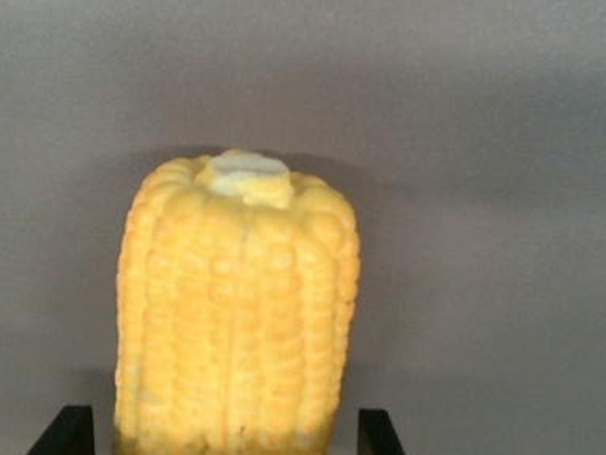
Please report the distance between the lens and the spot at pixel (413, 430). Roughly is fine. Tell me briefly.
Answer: It's 17 cm away.
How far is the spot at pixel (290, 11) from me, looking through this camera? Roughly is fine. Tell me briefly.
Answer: Approximately 14 cm.
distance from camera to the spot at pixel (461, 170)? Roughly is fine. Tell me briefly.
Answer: Its depth is about 15 cm.
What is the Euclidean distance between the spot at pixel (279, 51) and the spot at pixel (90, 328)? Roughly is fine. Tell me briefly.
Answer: 9 cm
